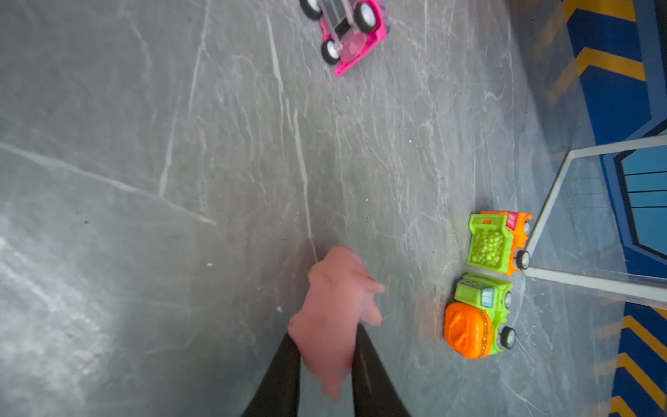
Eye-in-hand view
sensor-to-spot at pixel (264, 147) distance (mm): 105
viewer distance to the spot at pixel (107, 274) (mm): 78
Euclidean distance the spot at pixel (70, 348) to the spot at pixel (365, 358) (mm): 92
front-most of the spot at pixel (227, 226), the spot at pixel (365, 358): spot at pixel (365, 358)
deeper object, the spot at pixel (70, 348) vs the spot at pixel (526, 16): spot at pixel (526, 16)
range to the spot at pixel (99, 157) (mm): 78
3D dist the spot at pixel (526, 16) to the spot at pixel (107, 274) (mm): 404
